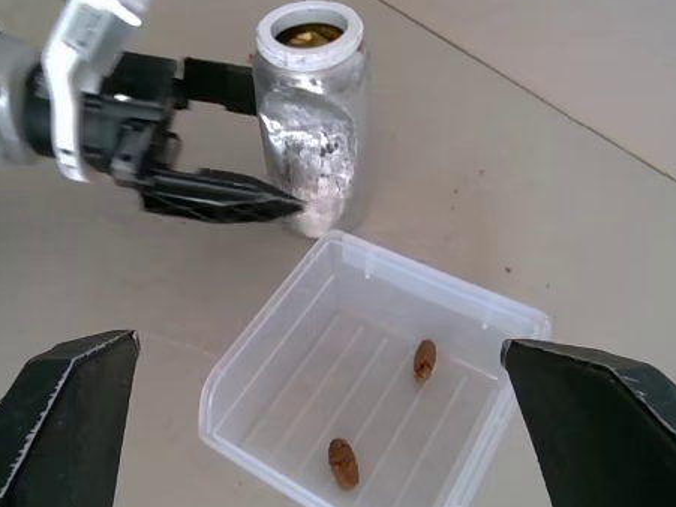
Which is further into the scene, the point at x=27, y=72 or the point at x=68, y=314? the point at x=68, y=314
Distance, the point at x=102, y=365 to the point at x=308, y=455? 0.192 meters
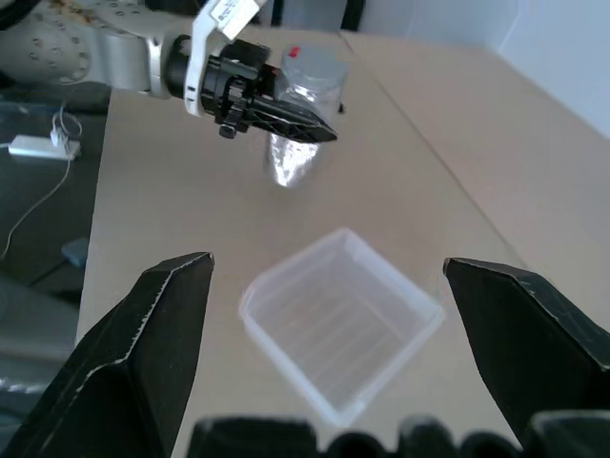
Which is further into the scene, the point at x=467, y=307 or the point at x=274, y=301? the point at x=274, y=301
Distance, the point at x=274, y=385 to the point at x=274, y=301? 0.067 meters
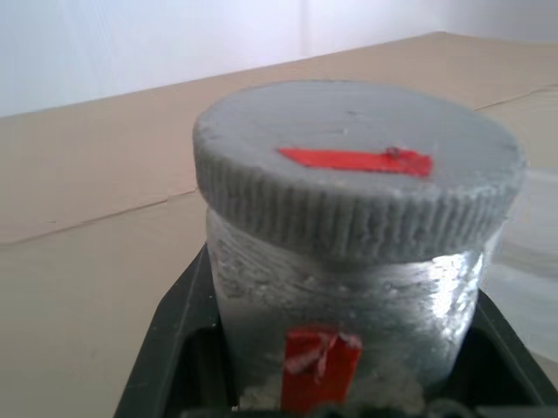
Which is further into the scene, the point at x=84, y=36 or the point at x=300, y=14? the point at x=300, y=14
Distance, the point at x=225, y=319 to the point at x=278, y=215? 0.022 meters
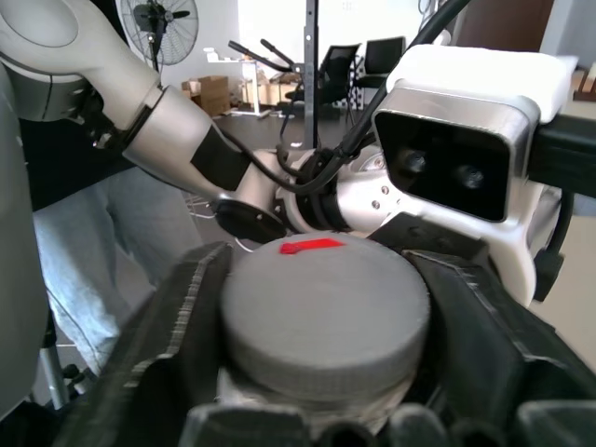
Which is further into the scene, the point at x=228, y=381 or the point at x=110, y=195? the point at x=110, y=195
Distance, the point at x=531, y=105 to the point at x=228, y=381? 0.094 meters
